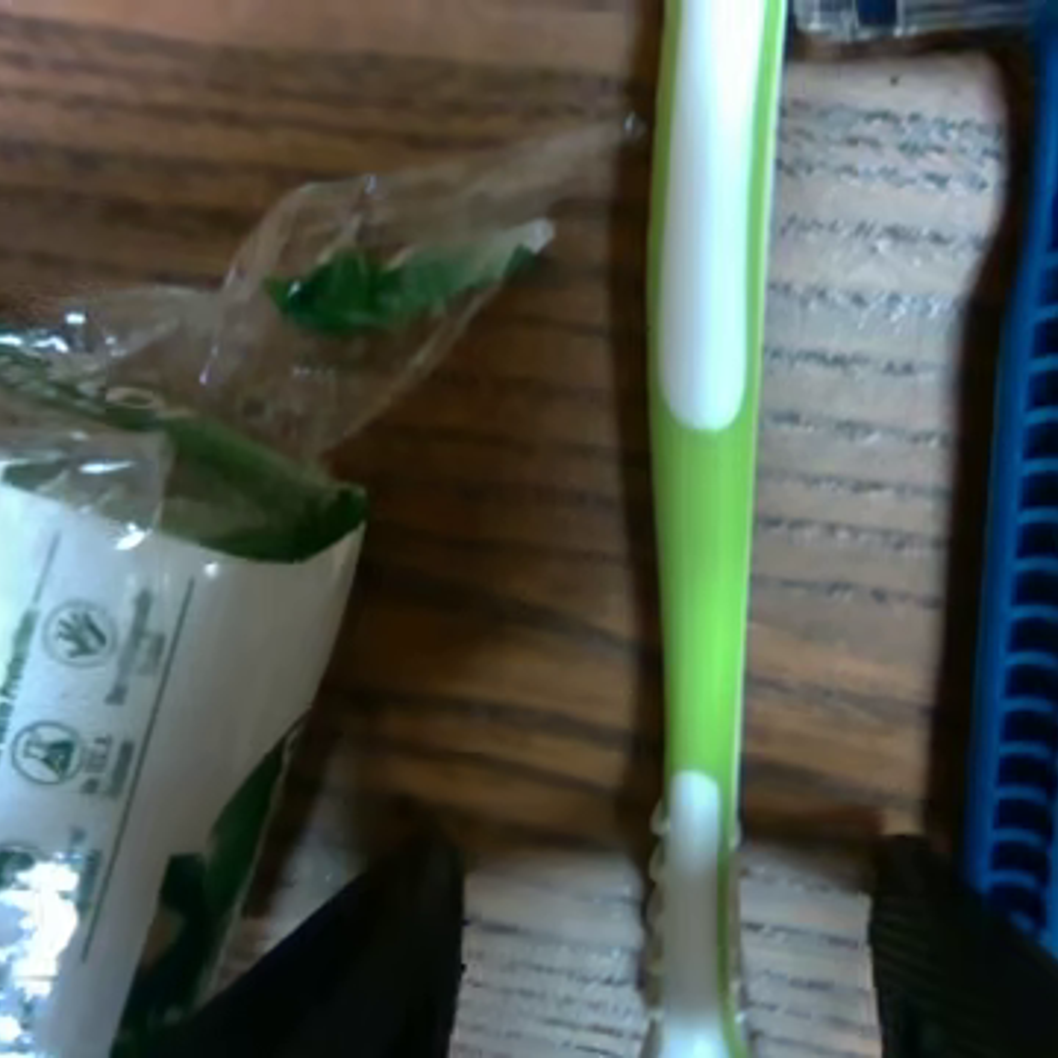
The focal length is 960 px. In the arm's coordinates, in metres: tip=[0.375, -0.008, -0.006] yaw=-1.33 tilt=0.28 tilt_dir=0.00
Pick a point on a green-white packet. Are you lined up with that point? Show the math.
Green-white packet: pixel (10, 706)
Where the gripper would land: (662, 870)
Offset right in the picture ≈ -0.045 m
Offset up in the picture ≈ 0.027 m
Picture right, in the arm's axes = (cos(yaw), sin(yaw)) = (cos(-1.33), sin(-1.33)) = (0.238, -0.971)
Picture up, in the arm's axes = (-sin(yaw), cos(yaw)) = (0.971, 0.238)
Move = offset right × picture right + offset up × picture up = -0.045 × (0.238, -0.971) + 0.027 × (0.971, 0.238) = (0.016, 0.050) m
New position = tip + move = (0.375, -0.008) + (0.016, 0.050) = (0.391, 0.042) m
Length of the move = √(0.016² + 0.050²) = 0.052 m
Lined up (within 0.02 m)? 0.052 ≥ 0.02, so no
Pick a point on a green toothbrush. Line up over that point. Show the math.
Green toothbrush: pixel (706, 386)
Where the gripper would land: (662, 870)
Offset right in the picture ≈ 0.002 m
Offset up in the picture ≈ 0.048 m
Picture right, in the arm's axes = (cos(yaw), sin(yaw)) = (cos(-1.33), sin(-1.33)) = (0.238, -0.971)
Picture up, in the arm's axes = (-sin(yaw), cos(yaw)) = (0.971, 0.238)
Move = offset right × picture right + offset up × picture up = 0.002 × (0.238, -0.971) + 0.048 × (0.971, 0.238) = (0.047, 0.009) m
New position = tip + move = (0.375, -0.008) + (0.047, 0.009) = (0.422, 0.001) m
Length of the move = √(0.047² + 0.009²) = 0.048 m
Already lined up (within 0.02 m)? 0.048 ≥ 0.02, so no
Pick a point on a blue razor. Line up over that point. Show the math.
Blue razor: pixel (1044, 559)
Where the gripper would land: (662, 870)
Offset right in the picture ≈ 0.034 m
Offset up in the picture ≈ 0.033 m
Picture right, in the arm's axes = (cos(yaw), sin(yaw)) = (cos(-1.33), sin(-1.33)) = (0.238, -0.971)
Picture up, in the arm's axes = (-sin(yaw), cos(yaw)) = (0.971, 0.238)
Move = offset right × picture right + offset up × picture up = 0.034 × (0.238, -0.971) + 0.033 × (0.971, 0.238) = (0.040, -0.025) m
New position = tip + move = (0.375, -0.008) + (0.040, -0.025) = (0.415, -0.033) m
Length of the move = √(0.040² + (-0.025)²) = 0.047 m
Already lined up (within 0.02 m)? 0.047 ≥ 0.02, so no
